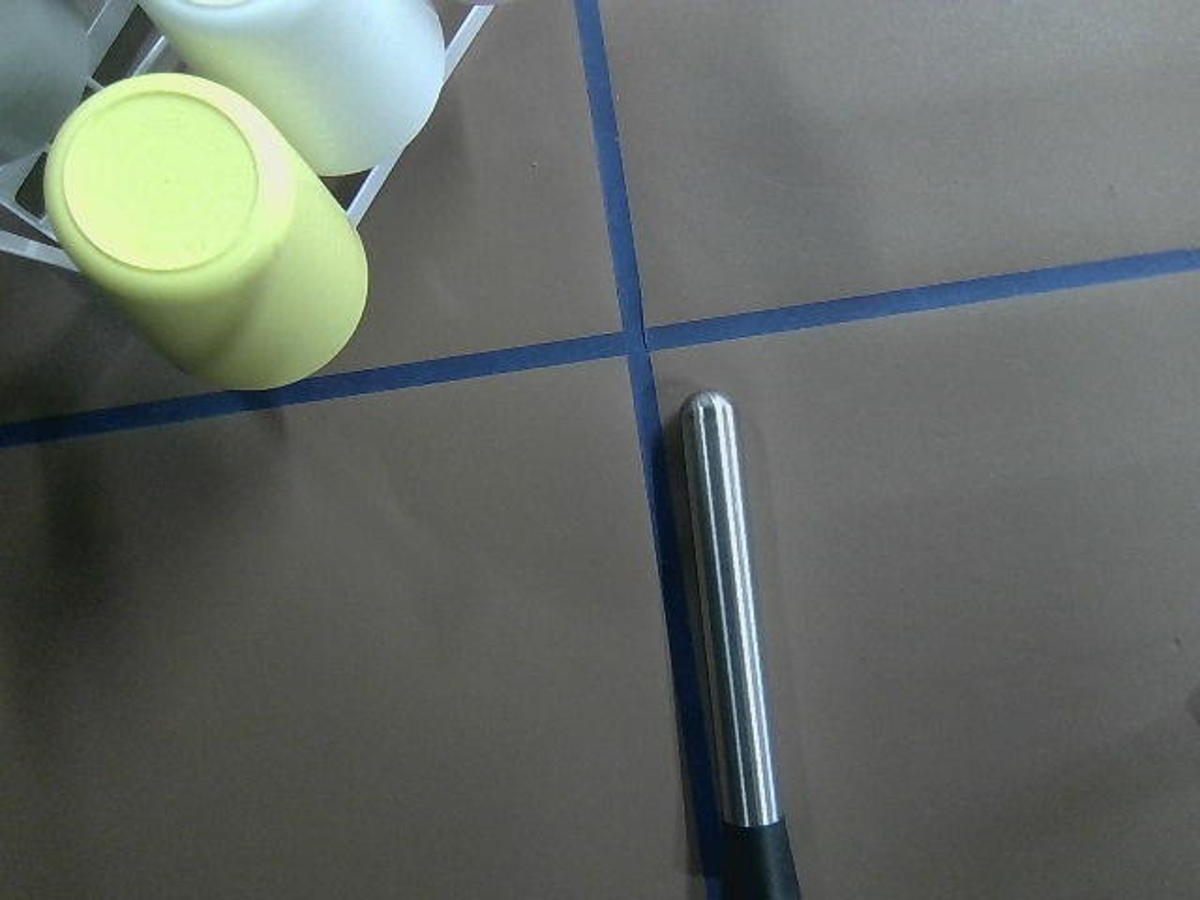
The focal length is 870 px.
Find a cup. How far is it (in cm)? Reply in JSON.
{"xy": [180, 201], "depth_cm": 20.6}
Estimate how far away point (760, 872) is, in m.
0.347
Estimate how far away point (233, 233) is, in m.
0.207
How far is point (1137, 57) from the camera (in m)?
0.360
